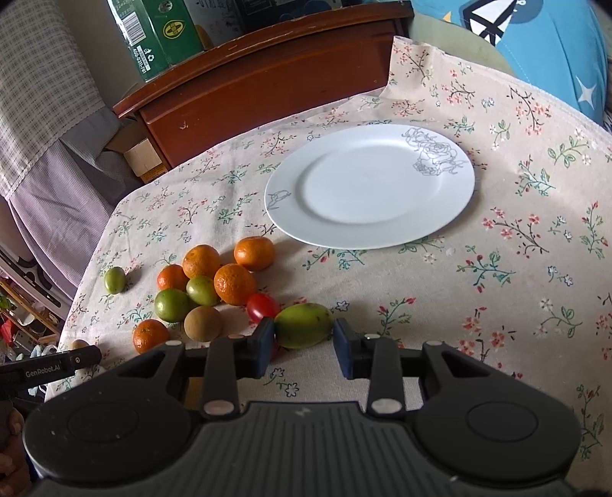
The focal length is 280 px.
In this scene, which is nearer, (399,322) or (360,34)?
(399,322)

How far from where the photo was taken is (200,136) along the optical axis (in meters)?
0.423

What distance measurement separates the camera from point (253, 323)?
0.203 m

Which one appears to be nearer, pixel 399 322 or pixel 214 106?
pixel 399 322

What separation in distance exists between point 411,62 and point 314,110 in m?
0.175

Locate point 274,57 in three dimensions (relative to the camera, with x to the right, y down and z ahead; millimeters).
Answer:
(-41, -294, 344)

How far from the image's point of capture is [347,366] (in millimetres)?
101

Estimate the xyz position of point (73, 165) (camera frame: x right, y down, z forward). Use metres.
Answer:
(-0.502, -0.202, 0.450)

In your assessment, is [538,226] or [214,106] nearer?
[538,226]

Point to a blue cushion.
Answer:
[535,49]

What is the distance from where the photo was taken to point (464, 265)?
0.176 m

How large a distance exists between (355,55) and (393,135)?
179mm

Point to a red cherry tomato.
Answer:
[262, 306]

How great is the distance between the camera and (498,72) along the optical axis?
0.604 feet

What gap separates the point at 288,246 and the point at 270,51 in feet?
1.009

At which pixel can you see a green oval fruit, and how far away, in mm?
(302,325), 143 mm

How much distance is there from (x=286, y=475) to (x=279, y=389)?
13.0cm

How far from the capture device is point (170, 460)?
0.124 feet

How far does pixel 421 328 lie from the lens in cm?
15.9

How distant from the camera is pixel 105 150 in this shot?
521mm

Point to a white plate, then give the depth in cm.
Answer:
[367,183], 26.3 cm
